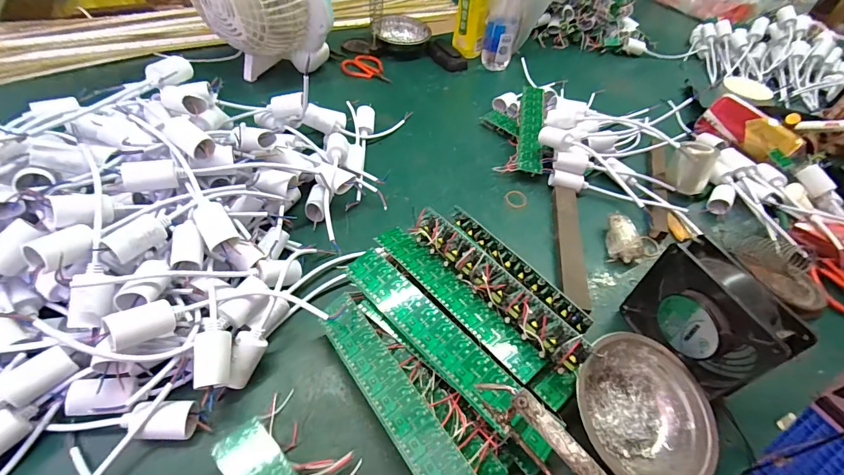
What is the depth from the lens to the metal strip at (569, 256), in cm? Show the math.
Edge pixels: (561, 186), (577, 306)
Actual size across the line of sight ≈ 15.4 cm
Size in the image = √((577 - 561)² + (306 - 186)²) = 121 px
Focal length ≈ 400 px
Depth = focal length × actual size / size in the image = 400 × 15.4 / 121 = 50.9 cm
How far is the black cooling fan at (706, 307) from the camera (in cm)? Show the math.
Edge pixels: (658, 256), (779, 365)
Actual size across the line of sight ≈ 15.4 cm
Size in the image = √((779 - 658)² + (365 - 256)²) = 163 px
Depth = focal length × actual size / size in the image = 400 × 15.4 / 163 = 37.8 cm
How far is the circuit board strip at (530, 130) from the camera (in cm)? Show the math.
Edge pixels: (531, 86), (530, 173)
Actual size across the line of sight ≈ 14.0 cm
Size in the image = √((531 - 530)² + (173 - 86)²) = 87 px
Depth = focal length × actual size / size in the image = 400 × 14.0 / 87 = 64.4 cm
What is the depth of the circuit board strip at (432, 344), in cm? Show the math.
Edge pixels: (358, 259), (507, 407)
Actual size across the line of sight ≈ 19.0 cm
Size in the image = √((507 - 358)² + (407 - 259)²) = 210 px
Depth = focal length × actual size / size in the image = 400 × 19.0 / 210 = 36.2 cm
